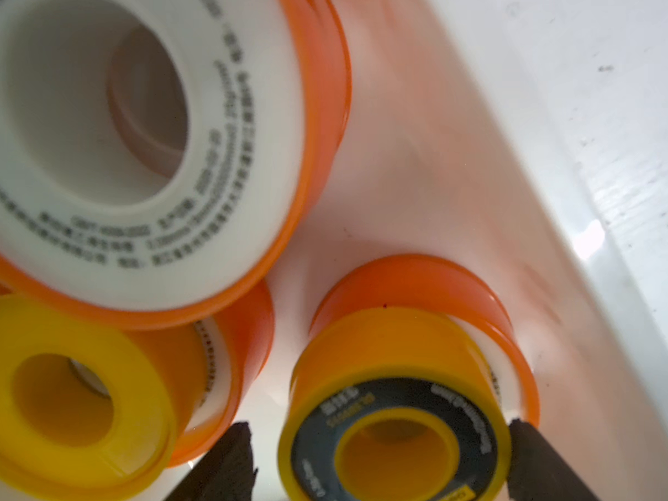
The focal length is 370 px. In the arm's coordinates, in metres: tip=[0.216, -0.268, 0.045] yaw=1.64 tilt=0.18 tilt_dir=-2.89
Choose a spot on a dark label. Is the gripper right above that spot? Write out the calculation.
Dark label: at (395, 454)
Where the gripper would land: (390, 441)
Offset right in the picture: about 0.001 m
Offset up in the picture: about -0.003 m
Picture right, in the arm's axes = (cos(yaw), sin(yaw)) = (cos(1.64), sin(1.64)) = (-0.069, 0.998)
Picture up, in the arm's axes = (-sin(yaw), cos(yaw)) = (-0.998, -0.069)
Move = offset right * picture right + offset up * picture up = 0.001 * (-0.069, 0.998) + (-0.003) * (-0.998, -0.069) = (0.003, 0.001) m
New position = tip + move = (0.216, -0.268) + (0.003, 0.001) = (0.219, -0.267) m
Distance to move = sqrt(0.003^2 + 0.001^2) = 0.003 m
Lined up (within 0.02 m)? 0.003 < 0.02, so yes
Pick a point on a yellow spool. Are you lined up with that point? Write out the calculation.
Yellow spool: at (50, 404)
Where the gripper would land: (390, 441)
Offset right in the picture: about -0.089 m
Offset up in the picture: about 0.008 m
Picture right, in the arm's axes = (cos(yaw), sin(yaw)) = (cos(1.64), sin(1.64)) = (-0.069, 0.998)
Picture up, in the arm's axes = (-sin(yaw), cos(yaw)) = (-0.998, -0.069)
Move = offset right * picture right + offset up * picture up = -0.089 * (-0.069, 0.998) + 0.008 * (-0.998, -0.069) = (-0.002, -0.089) m
New position = tip + move = (0.216, -0.268) + (-0.002, -0.089) = (0.214, -0.357) m
Distance to move = sqrt((-0.002)^2 + (-0.089)^2) = 0.089 m
Lined up (within 0.02 m)? 0.089 >= 0.02, so no
